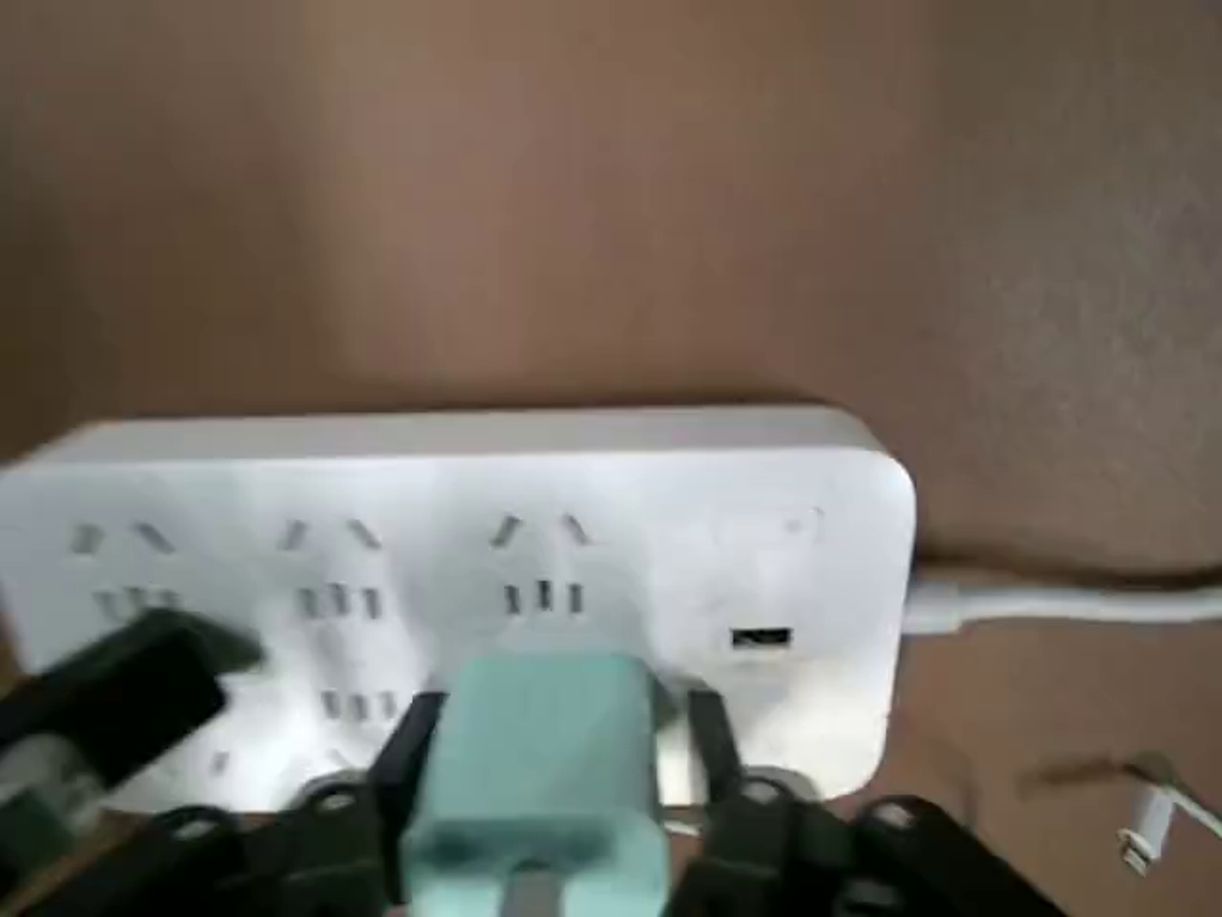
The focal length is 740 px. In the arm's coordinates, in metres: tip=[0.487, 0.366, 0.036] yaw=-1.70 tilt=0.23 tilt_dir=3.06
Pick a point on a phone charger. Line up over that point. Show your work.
Phone charger: at (543, 772)
Going straight down, the gripper lands at: (573, 720)
Gap right in the picture: about -0.003 m
Gap up in the picture: about 0.018 m, ignoring height (the point only appears below the landing spot because of the viewpoint)
Picture right, in the arm's axes = (cos(yaw), sin(yaw)) = (cos(-1.70), sin(-1.70)) = (-0.129, -0.992)
Picture up, in the arm's axes = (-sin(yaw), cos(yaw)) = (0.992, -0.129)
Move = gap right * picture right + gap up * picture up = -0.003 * (-0.129, -0.992) + 0.018 * (0.992, -0.129) = (0.018, 0.001) m
New position = tip + move = (0.487, 0.366) + (0.018, 0.001) = (0.505, 0.367) m
Length of the move = sqrt(0.018^2 + 0.001^2) = 0.018 m
Lined up before moving (within 0.02 m)? 0.018 < 0.02, so yes
